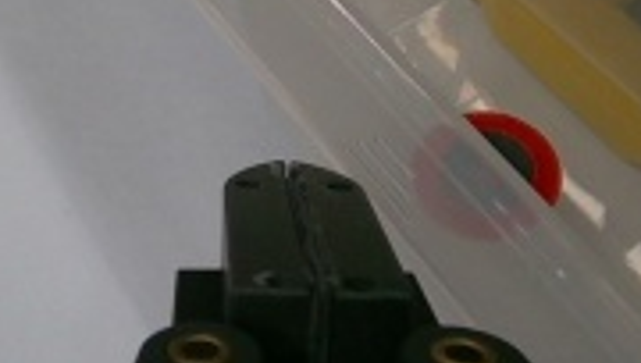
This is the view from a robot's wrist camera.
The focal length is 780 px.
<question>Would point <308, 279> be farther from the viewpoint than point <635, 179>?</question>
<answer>No.</answer>
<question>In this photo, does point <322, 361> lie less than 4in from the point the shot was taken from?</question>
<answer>Yes.</answer>
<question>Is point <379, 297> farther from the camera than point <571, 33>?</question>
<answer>No.</answer>
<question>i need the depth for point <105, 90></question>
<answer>Approx. 8.6in.</answer>
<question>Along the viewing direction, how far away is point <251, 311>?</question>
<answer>Approx. 3.1in.</answer>
